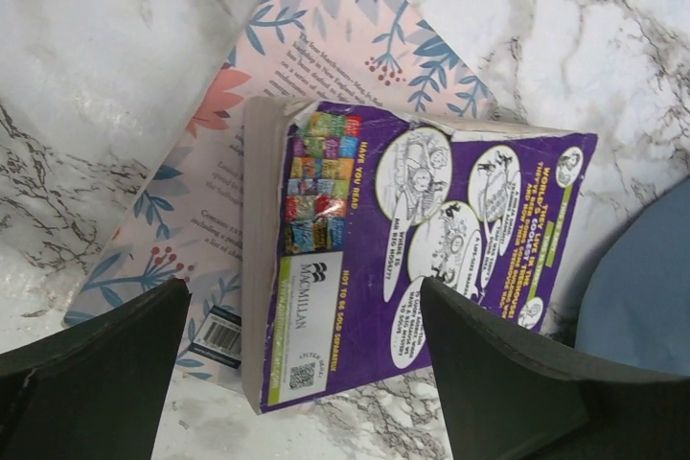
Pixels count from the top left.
Reading the photo left to right like a line of English text, do you come to the floral-covered book at pixel (x=192, y=201) after or before the photo's centre?
before
Would a gripper moving from the paperback at pixel (x=412, y=231) to the floral-covered book at pixel (x=192, y=201) need to go leftward in the frame?
yes
